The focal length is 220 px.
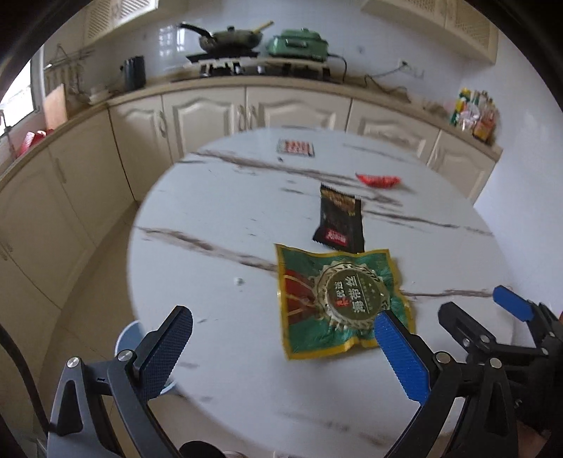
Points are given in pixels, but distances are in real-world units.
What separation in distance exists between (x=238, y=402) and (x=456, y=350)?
0.661 ft

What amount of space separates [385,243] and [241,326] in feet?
0.574

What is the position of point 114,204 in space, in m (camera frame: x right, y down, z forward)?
(-0.920, -0.233, 0.963)

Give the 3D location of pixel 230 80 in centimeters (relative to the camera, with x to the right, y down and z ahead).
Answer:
(-18.7, -61.1, 63.9)

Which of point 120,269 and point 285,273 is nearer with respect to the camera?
point 285,273

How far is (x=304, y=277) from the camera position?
198mm

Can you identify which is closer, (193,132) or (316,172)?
(316,172)

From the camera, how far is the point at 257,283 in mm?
192

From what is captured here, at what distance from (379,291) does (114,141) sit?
4.254ft

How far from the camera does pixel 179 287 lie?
0.185m

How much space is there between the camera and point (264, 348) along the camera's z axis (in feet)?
0.531

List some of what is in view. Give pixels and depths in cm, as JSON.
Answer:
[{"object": "green packet", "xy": [340, 299], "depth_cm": 18.4}, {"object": "round table", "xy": [211, 218], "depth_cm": 24.2}, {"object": "small striped wrapper", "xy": [296, 147], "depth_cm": 38.3}, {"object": "black packet", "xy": [340, 220], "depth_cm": 25.2}, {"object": "red wrapper", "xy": [378, 180], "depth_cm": 31.8}]

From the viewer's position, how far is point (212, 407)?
0.129 meters

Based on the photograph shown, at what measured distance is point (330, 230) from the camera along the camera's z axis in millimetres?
240

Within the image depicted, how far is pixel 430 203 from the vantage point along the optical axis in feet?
1.000

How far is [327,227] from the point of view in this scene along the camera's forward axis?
0.797 ft

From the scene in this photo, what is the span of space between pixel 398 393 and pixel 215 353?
0.512ft

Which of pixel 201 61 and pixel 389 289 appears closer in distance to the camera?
pixel 389 289
